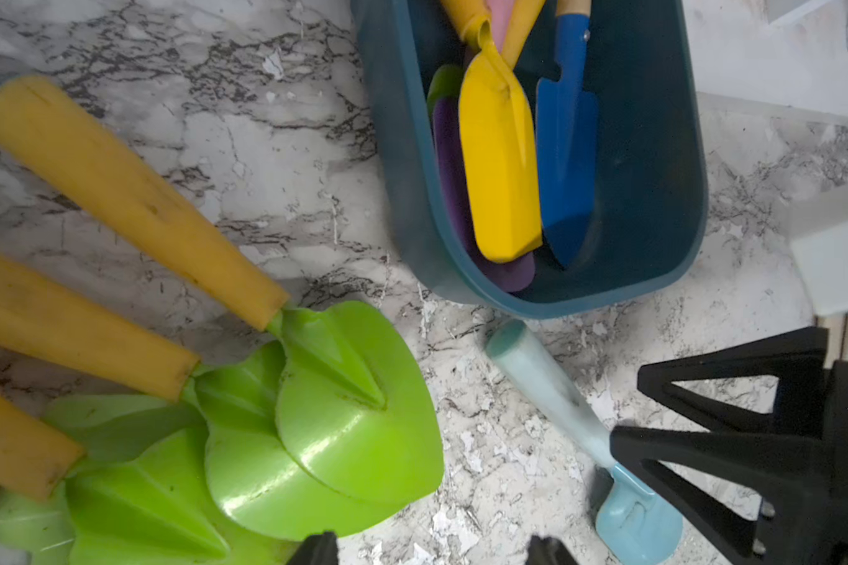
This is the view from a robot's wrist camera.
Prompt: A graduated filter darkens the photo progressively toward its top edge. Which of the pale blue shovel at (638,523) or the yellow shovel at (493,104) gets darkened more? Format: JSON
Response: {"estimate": "the yellow shovel"}

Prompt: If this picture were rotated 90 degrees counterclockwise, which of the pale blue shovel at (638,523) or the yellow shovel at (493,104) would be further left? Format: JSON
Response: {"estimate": "the yellow shovel"}

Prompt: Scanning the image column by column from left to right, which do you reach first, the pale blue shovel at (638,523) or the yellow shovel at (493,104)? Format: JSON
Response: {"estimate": "the yellow shovel"}

